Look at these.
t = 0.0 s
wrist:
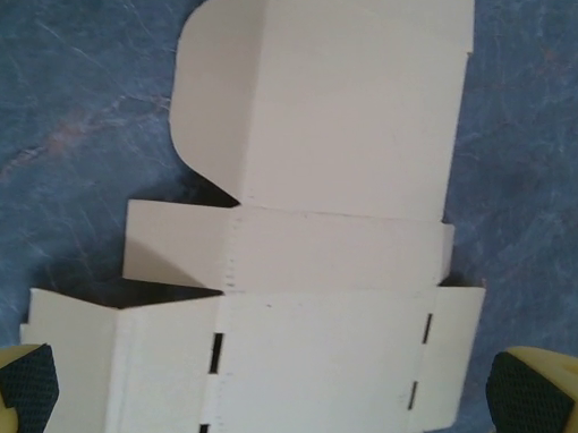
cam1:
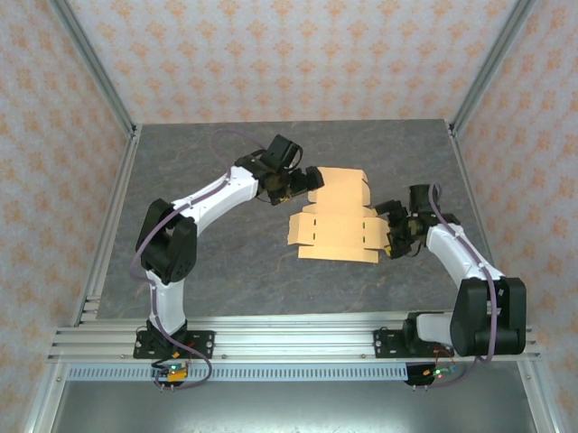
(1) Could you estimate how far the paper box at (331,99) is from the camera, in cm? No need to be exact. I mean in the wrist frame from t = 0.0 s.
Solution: 22 centimeters
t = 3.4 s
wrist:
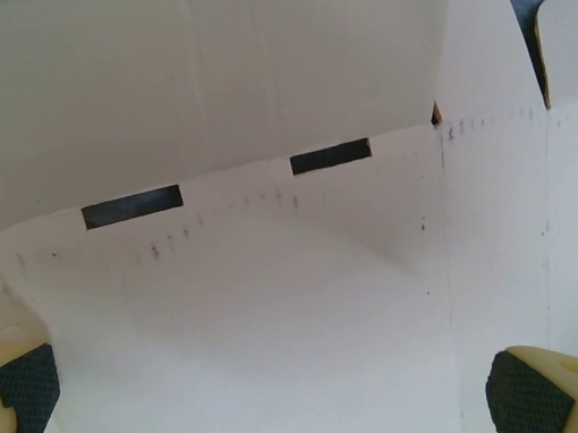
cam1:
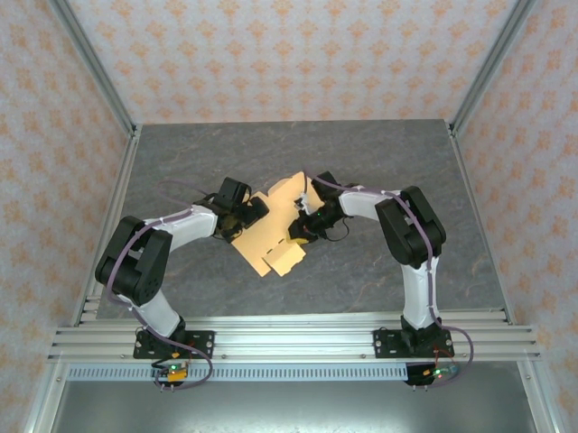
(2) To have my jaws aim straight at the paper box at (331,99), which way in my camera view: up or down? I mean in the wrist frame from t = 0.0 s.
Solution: up
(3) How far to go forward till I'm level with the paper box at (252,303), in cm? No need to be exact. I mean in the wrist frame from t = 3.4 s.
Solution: 2 centimeters
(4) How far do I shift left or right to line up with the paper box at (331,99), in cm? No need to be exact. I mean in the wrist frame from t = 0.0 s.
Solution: 3 centimeters right
